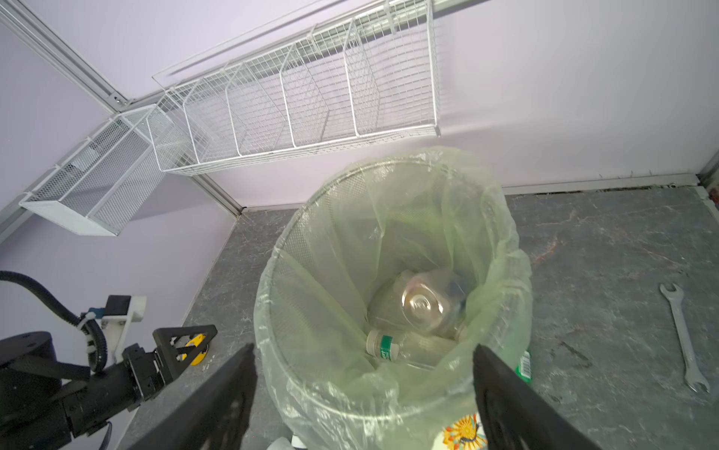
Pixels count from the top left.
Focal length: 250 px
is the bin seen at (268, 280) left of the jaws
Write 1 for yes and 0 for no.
1

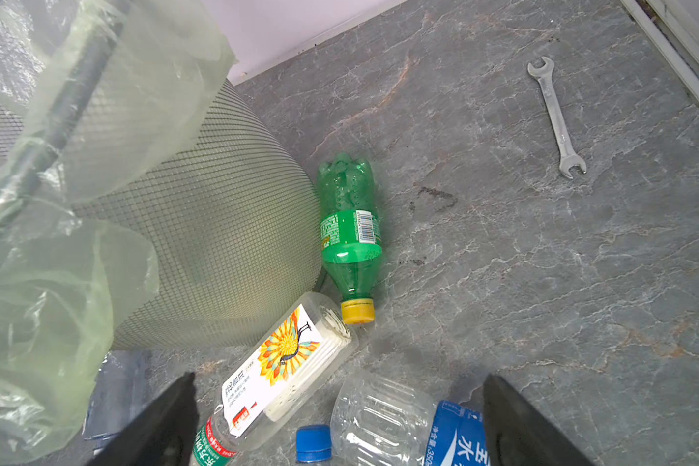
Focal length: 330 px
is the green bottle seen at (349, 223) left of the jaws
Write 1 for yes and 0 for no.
0

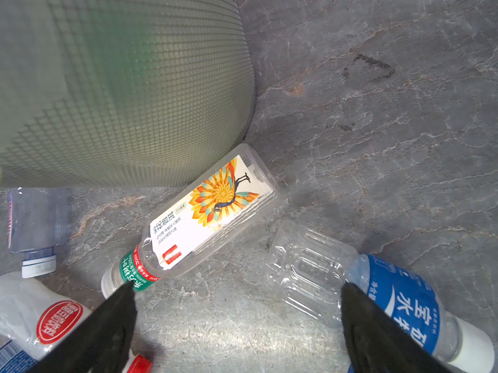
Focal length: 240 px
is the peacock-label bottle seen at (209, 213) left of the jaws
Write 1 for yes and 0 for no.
1

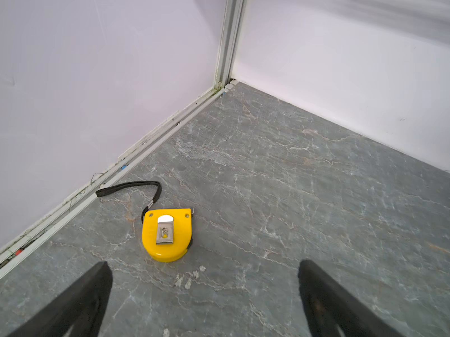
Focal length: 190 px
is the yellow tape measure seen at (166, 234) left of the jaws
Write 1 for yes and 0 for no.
1

